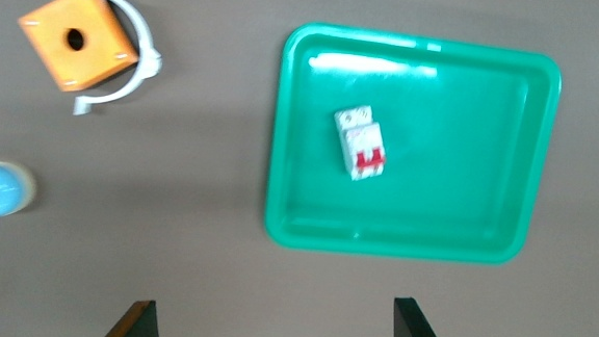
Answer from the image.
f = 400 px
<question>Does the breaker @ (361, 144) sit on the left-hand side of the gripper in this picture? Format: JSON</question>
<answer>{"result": false}</answer>
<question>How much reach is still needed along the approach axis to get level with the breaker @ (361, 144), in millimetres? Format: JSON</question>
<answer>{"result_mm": 272}</answer>
